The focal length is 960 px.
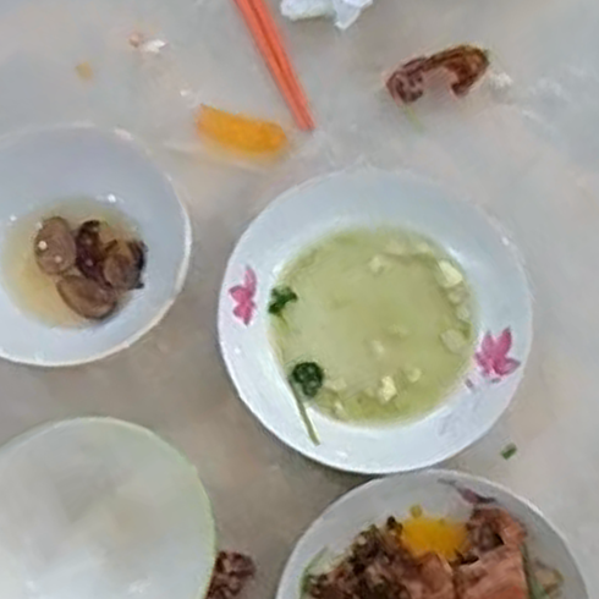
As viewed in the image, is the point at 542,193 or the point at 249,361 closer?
the point at 249,361

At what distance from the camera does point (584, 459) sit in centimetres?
53.6

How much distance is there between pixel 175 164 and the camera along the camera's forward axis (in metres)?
0.566

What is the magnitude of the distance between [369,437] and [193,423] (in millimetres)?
99

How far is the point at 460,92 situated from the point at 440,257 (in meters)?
0.109

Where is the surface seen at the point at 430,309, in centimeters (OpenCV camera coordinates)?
(7.6, 0.6, 55.0)

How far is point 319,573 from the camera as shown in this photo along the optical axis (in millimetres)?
506

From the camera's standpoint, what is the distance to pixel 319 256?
0.557 meters

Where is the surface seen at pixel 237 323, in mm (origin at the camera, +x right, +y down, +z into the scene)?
(-34, 13, 531)

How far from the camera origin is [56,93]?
582 mm

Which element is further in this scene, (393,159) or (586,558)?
(393,159)

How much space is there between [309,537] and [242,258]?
157 mm

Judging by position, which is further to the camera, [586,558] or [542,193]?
[542,193]

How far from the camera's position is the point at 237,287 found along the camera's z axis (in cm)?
53.5

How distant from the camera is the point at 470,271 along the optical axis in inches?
21.66

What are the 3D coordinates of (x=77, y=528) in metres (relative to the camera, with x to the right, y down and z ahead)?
(-0.119, 0.123, 0.514)

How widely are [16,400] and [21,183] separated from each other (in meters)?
0.119

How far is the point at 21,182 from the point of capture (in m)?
0.522

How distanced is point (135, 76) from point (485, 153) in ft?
0.716

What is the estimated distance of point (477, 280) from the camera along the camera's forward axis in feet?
1.798

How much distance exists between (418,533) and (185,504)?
0.426 ft
